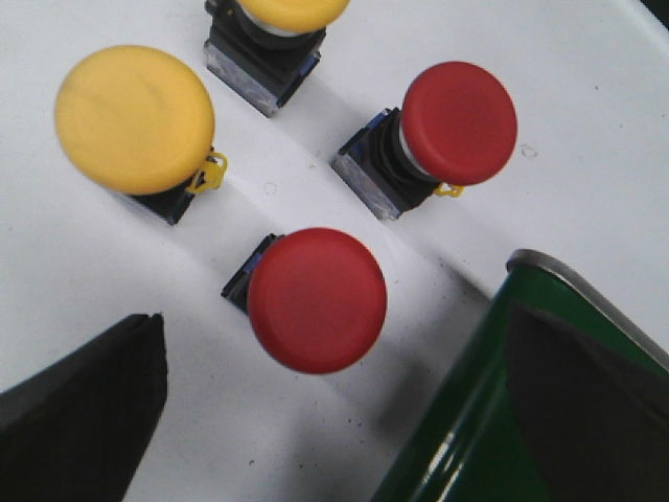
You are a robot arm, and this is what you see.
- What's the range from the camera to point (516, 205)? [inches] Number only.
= 9.6
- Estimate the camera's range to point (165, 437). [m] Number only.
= 0.190
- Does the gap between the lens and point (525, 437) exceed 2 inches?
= yes
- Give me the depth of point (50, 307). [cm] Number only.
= 18.5
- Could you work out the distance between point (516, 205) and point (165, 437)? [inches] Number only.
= 7.1
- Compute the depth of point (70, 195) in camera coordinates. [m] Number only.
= 0.191
